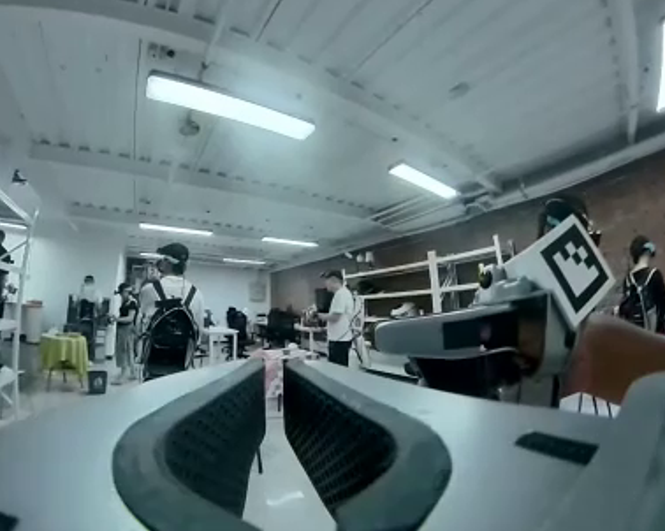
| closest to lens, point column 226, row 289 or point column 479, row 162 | Point column 479, row 162. |
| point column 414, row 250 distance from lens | 16.1 ft. |
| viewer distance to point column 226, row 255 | 16.0 ft. |
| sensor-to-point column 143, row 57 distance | 3.9 ft. |
